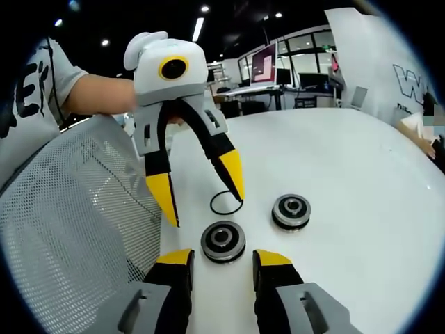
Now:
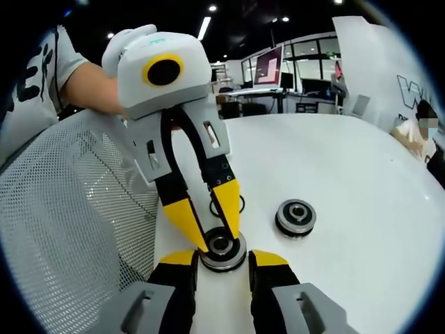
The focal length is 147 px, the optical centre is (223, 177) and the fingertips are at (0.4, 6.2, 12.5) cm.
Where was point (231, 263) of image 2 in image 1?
[231, 254]
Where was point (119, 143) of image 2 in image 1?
[122, 149]
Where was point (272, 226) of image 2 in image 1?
[269, 221]
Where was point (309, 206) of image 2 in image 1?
[304, 199]
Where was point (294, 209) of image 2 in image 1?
[289, 204]
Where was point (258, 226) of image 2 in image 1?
[255, 221]
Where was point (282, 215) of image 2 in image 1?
[278, 209]
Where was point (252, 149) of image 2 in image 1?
[250, 147]
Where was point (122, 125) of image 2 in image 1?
[123, 132]
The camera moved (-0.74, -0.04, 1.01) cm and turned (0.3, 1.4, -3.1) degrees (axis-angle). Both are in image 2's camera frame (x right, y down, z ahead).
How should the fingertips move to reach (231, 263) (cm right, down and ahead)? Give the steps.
Same point in image 1: (231, 254)
Lens distortion: too large to triangulate
Depth by eye ≈ 10.4 cm
Right of the camera ≈ 0.6 cm
Down from the camera ≈ 6.9 cm
Offset = (right, down, depth) - fingertips = (0.6, 6.9, 10.4) - (0.4, 6.2, 12.5) = (0.2, 0.7, -2.1) cm
Between the fingers? yes
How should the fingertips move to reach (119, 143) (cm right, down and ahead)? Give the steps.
Same point in image 1: (122, 149)
Lens distortion: too large to triangulate
Depth by eye ≈ 20.3 cm
Right of the camera ≈ -17.8 cm
Down from the camera ≈ -5.9 cm
Offset = (right, down, depth) - fingertips = (-17.8, -5.9, 20.3) - (0.4, 6.2, 12.5) = (-18.2, -12.1, 7.8) cm
Between the fingers? no
